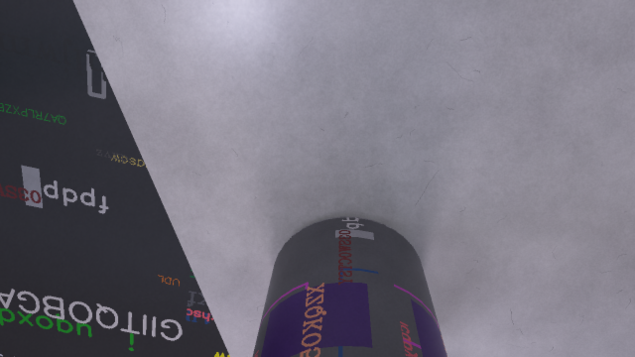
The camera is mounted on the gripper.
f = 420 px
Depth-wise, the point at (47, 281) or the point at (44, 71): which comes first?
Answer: The point at (44, 71) is in front.
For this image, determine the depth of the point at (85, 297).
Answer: Approximately 22.7 centimeters.
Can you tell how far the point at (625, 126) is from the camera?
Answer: Its depth is about 17.0 centimeters.
